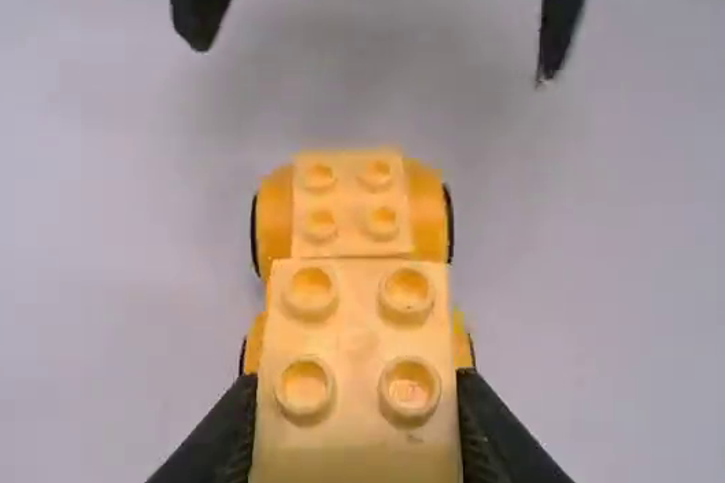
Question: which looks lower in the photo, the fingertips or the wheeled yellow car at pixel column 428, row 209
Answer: the fingertips

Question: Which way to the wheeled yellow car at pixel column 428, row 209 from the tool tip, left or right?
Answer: right

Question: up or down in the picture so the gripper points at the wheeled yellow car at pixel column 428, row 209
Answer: up

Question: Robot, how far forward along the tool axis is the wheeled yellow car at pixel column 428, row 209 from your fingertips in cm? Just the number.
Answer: 4.7

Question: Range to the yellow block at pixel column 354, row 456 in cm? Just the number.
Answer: 8.1

